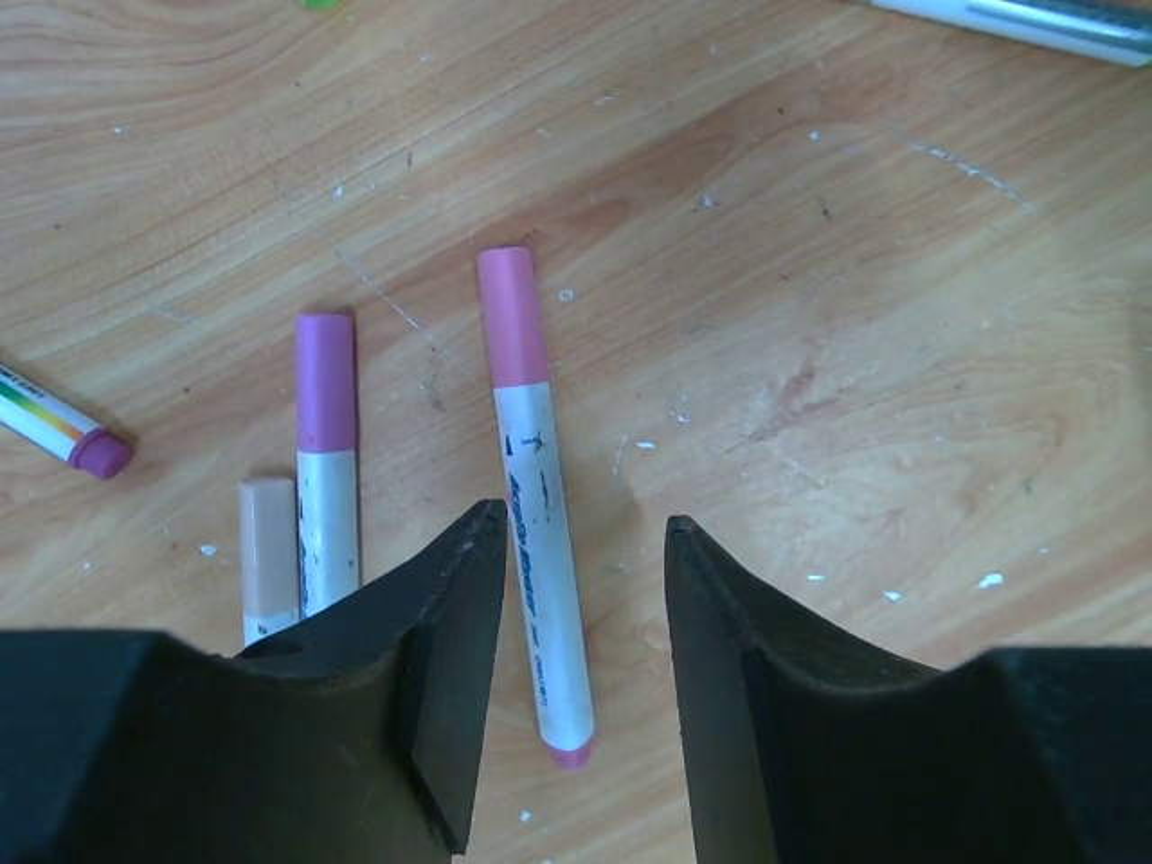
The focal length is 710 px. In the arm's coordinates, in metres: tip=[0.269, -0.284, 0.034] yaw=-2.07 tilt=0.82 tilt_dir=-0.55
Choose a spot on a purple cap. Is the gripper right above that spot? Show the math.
Purple cap: pixel (98, 454)
Where the gripper would land: (580, 510)
Offset right in the image ~ -0.107 m
Offset up in the image ~ 0.012 m
Image right, in the arm's axes = (cos(yaw), sin(yaw)) = (cos(-2.07), sin(-2.07)) = (-0.479, -0.878)
Image up, in the arm's axes = (-sin(yaw), cos(yaw)) = (0.878, -0.479)
Move = offset right * image right + offset up * image up = -0.107 * (-0.479, -0.878) + 0.012 * (0.878, -0.479) = (0.062, 0.088) m
New position = tip + move = (0.269, -0.284) + (0.062, 0.088) = (0.331, -0.196) m
Length of the move = sqrt(0.062**2 + 0.088**2) = 0.108 m
Lined up (within 0.02 m)? 0.108 >= 0.02, so no
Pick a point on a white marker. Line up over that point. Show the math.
White marker: pixel (326, 342)
Where the gripper would land: (580, 510)
Offset right in the image ~ -0.057 m
Offset up in the image ~ 0.037 m
Image right, in the arm's axes = (cos(yaw), sin(yaw)) = (cos(-2.07), sin(-2.07)) = (-0.479, -0.878)
Image up, in the arm's axes = (-sin(yaw), cos(yaw)) = (0.878, -0.479)
Move = offset right * image right + offset up * image up = -0.057 * (-0.479, -0.878) + 0.037 * (0.878, -0.479) = (0.060, 0.032) m
New position = tip + move = (0.269, -0.284) + (0.060, 0.032) = (0.329, -0.252) m
Length of the move = sqrt(0.060**2 + 0.032**2) = 0.068 m
Already lined up (within 0.02 m)? 0.068 >= 0.02, so no
